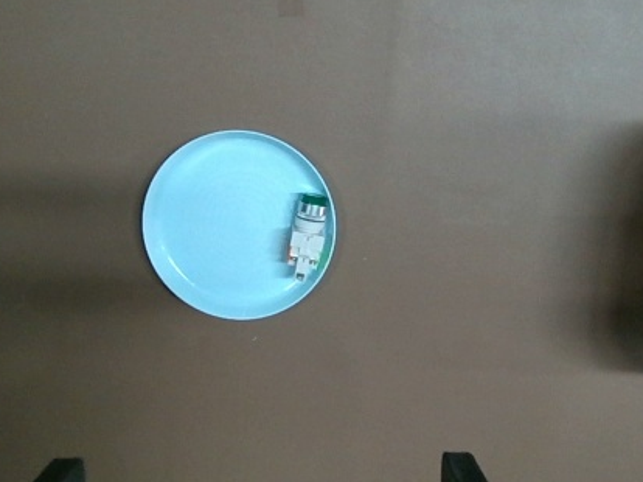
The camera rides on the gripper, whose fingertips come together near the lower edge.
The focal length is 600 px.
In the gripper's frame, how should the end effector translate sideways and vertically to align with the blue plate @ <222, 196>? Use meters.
Go 0.070 meters to the left and 0.068 meters up.

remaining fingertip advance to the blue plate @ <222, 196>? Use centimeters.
About 42.6 centimeters along the axis.

